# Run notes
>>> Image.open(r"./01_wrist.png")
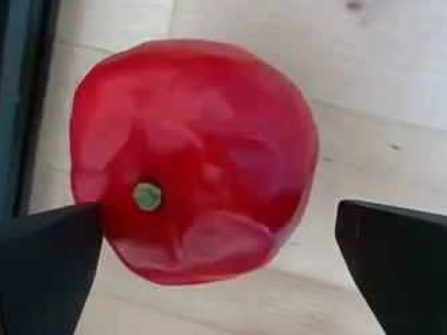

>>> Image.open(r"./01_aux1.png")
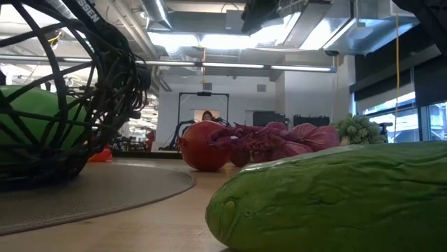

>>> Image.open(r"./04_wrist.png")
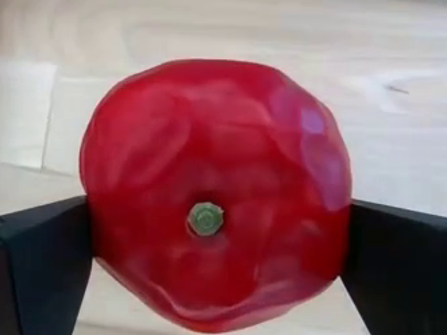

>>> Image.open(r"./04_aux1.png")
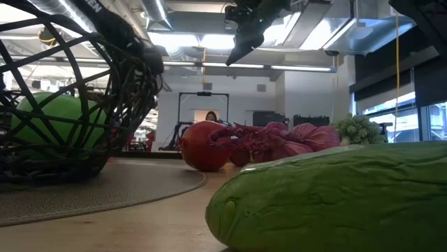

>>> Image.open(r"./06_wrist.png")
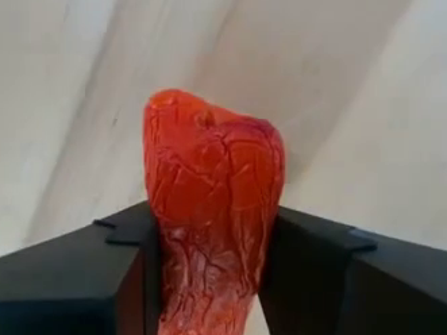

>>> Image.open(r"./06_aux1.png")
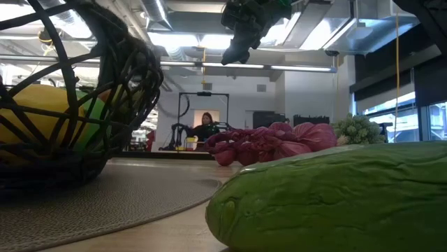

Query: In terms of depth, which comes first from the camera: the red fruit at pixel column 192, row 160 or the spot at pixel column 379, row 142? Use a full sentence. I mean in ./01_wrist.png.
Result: Between the spot at pixel column 379, row 142 and the red fruit at pixel column 192, row 160, the nearer to the camera turns out to be the red fruit at pixel column 192, row 160.
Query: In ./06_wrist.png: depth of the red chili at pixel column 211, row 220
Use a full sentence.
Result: Relative to the camera, the red chili at pixel column 211, row 220 sits at a depth of 86 millimetres.
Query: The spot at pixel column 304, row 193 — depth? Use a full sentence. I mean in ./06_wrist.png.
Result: The spot at pixel column 304, row 193 lies at roughly 151 millimetres from the camera.
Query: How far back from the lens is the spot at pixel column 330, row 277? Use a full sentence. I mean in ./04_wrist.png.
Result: The camera sees the spot at pixel column 330, row 277 at a depth of 101 millimetres.
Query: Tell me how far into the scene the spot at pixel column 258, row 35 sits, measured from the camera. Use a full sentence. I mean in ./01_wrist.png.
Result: From where the picture was taken, the spot at pixel column 258, row 35 is about 145 millimetres away.
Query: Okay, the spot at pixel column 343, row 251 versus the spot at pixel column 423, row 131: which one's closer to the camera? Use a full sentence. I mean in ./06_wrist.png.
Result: Comparing the spot at pixel column 343, row 251 and the spot at pixel column 423, row 131, the smaller distance from the camera belongs to the spot at pixel column 343, row 251.
